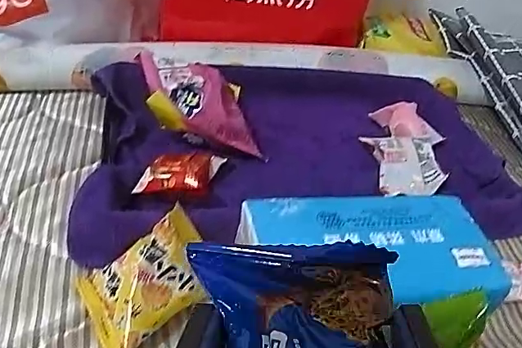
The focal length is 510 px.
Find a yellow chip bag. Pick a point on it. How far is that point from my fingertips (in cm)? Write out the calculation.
Where the fingertips would meet: pixel (305, 321), depth ≈ 13.1 cm
Yellow chip bag: pixel (140, 285), depth ≈ 25.9 cm
Forward = object depth - fingertip depth = 25.9 - 13.1 = 12.8 cm
Right of the fingertips ≈ -8.9 cm
Down from the fingertips ≈ 1.6 cm
Total distance = sqrt(forward^2 + right^2 + down^2) = sqrt(12.8^2 + (-8.9)^2 + 1.6^2) = 15.7 cm
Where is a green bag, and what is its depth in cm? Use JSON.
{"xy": [458, 318], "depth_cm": 24.4}
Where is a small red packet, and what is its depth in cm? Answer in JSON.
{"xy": [175, 174], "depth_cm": 34.3}
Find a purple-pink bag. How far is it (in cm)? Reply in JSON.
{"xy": [197, 105], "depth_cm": 38.1}
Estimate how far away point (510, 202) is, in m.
0.392
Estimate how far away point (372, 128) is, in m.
0.491
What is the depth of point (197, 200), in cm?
34.6
